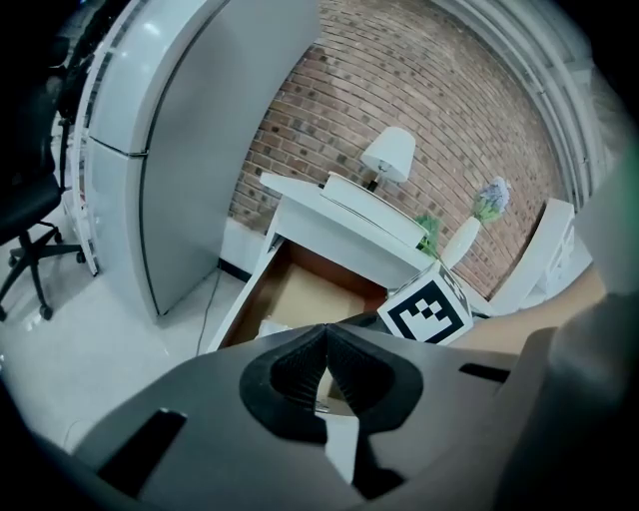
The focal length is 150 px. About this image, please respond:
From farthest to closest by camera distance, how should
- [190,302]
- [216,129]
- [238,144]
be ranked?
[190,302] → [238,144] → [216,129]

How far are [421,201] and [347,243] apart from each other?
727mm

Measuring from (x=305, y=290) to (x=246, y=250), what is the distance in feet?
2.15

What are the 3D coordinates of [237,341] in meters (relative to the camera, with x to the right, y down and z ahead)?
(-0.165, 0.172, 0.247)

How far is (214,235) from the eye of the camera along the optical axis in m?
0.71

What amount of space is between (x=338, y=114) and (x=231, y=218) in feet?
2.67

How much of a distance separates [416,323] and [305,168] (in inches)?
30.42

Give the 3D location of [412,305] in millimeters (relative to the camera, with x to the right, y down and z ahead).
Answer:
(83, 48, 121)

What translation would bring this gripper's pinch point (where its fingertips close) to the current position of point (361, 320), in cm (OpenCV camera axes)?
(5.3, 4.8, 10.2)

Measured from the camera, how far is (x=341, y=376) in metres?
0.08

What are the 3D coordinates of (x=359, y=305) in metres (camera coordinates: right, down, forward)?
(0.110, 0.150, 0.412)

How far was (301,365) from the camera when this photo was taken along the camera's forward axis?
0.07 m

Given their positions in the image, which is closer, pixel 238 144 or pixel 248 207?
pixel 238 144

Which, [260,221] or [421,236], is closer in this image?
[421,236]

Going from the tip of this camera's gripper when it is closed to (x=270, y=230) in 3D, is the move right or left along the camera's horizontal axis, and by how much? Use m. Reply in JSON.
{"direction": "left", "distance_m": 0.101}

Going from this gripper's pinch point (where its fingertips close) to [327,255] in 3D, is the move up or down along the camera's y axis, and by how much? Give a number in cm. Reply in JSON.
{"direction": "up", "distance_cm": 5.1}

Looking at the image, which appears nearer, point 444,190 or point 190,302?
point 190,302

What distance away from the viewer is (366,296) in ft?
1.39

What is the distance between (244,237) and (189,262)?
34.2 centimetres

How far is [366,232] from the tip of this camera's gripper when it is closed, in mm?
127

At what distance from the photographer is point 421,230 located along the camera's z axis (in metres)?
0.25

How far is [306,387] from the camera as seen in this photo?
73 millimetres

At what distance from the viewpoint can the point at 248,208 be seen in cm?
78.8

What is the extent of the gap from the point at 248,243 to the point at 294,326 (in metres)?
0.70

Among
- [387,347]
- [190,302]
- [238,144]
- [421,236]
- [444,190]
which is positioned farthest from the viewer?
[444,190]

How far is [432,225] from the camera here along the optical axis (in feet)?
1.24

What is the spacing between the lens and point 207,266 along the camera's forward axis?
30.18 inches
